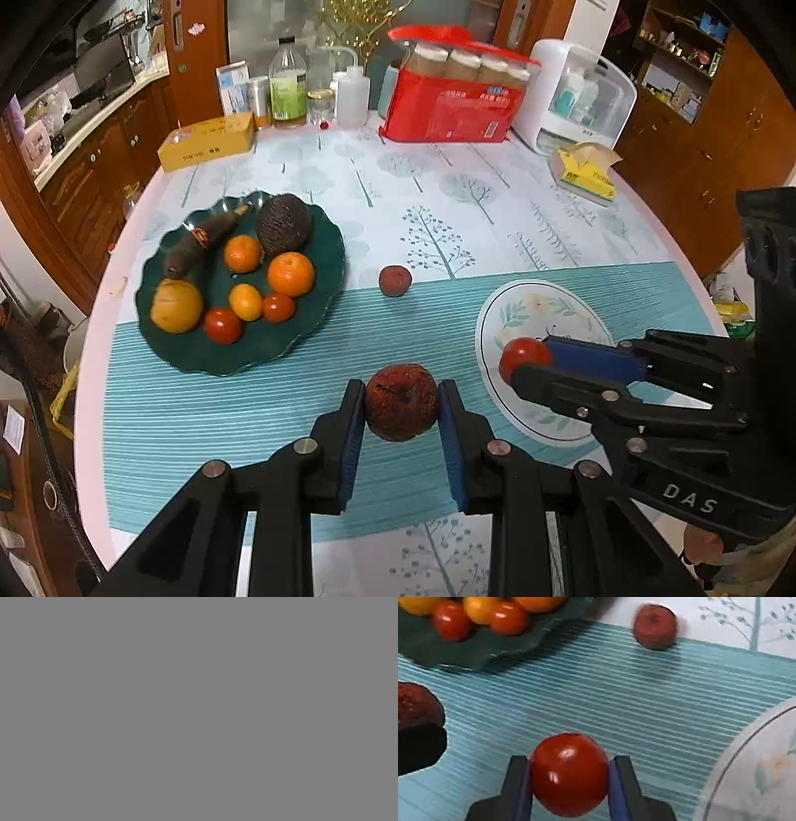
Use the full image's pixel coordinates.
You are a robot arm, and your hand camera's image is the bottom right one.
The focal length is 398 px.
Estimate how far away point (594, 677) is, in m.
0.28
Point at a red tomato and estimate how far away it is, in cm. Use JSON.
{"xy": [569, 774], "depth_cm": 11.7}
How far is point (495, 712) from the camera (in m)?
0.29
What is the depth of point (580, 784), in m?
0.12
